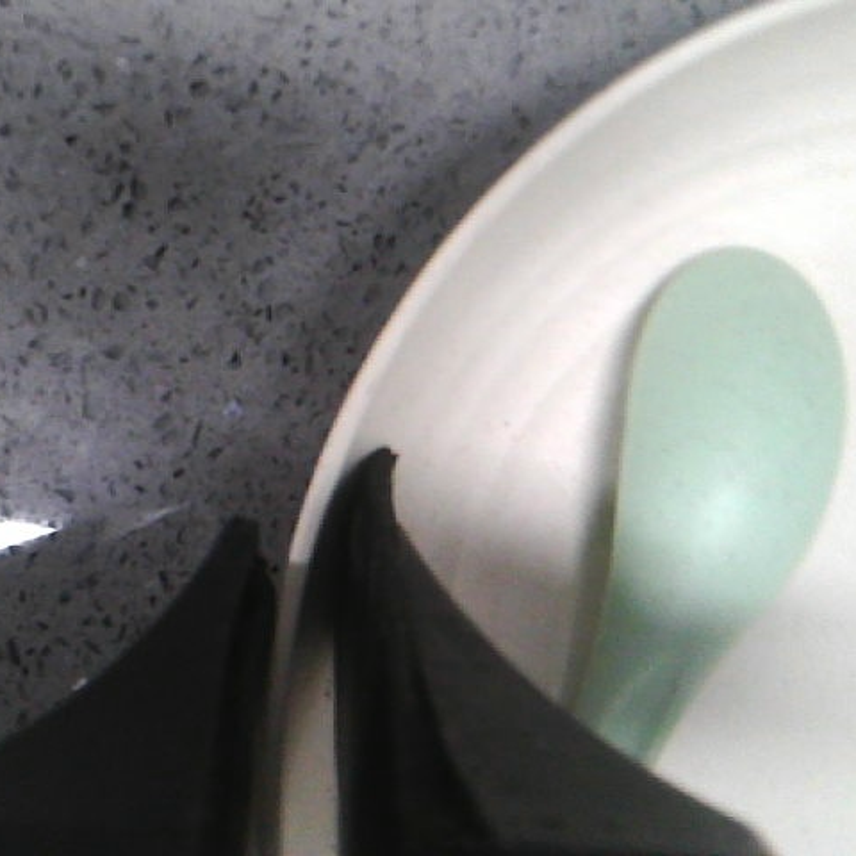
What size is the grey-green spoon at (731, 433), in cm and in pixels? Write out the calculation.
Physical size ~ 7.8 cm
Edge pixels: (685, 705), (763, 252)
Size in the image = sqrt((763 - 685)**2 + (705 - 252)**2) = 460 px
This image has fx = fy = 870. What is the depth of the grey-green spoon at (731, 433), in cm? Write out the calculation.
Distance = focal length * physical size / size in the image = 870 * 7.8 / 460 = 14.8 cm
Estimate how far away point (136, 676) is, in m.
0.080
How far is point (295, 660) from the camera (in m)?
0.122
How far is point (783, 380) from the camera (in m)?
0.149
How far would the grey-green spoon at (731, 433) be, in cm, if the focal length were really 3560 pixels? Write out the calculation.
Distance = focal length * physical size / size in the image = 3560 * 7.8 / 460 = 60.4 cm
